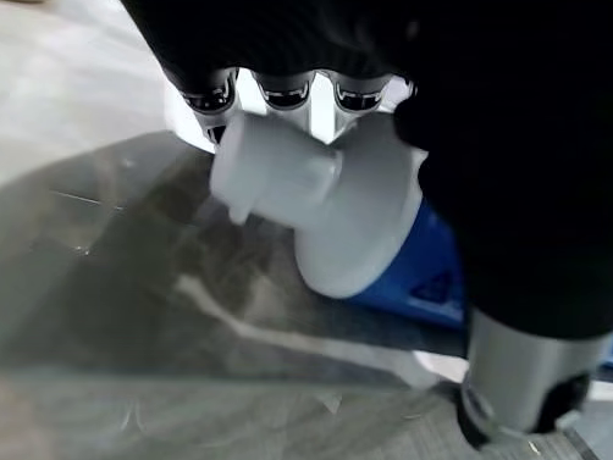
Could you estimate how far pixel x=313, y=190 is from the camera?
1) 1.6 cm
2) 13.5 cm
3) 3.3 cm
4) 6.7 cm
2
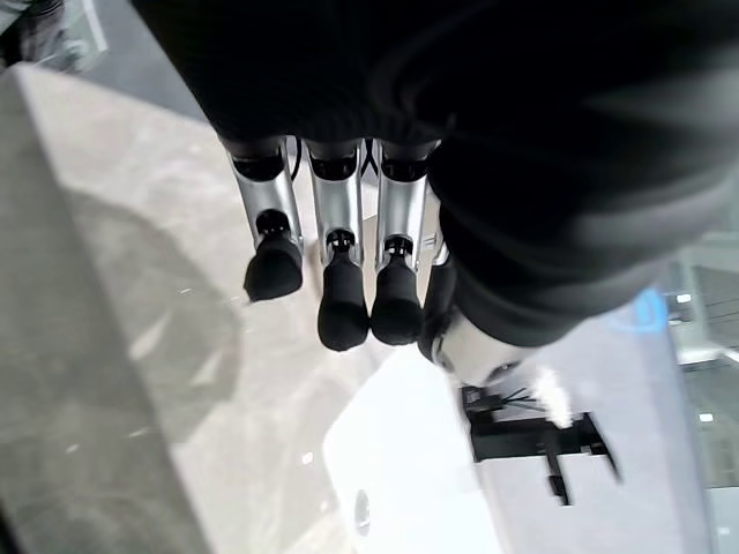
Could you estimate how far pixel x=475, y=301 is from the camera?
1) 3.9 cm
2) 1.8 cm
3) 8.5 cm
3
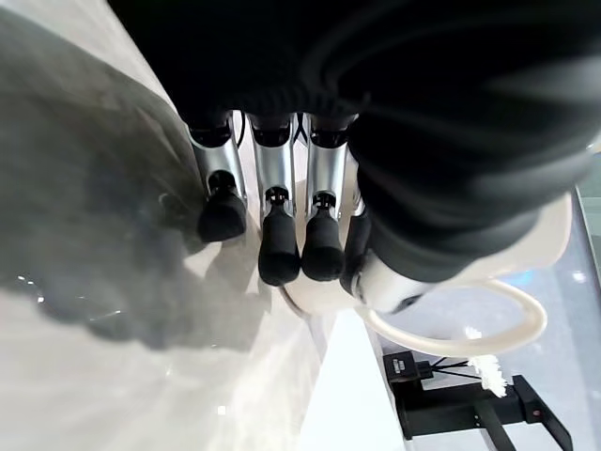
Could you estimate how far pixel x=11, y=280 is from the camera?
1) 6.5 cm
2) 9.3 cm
1
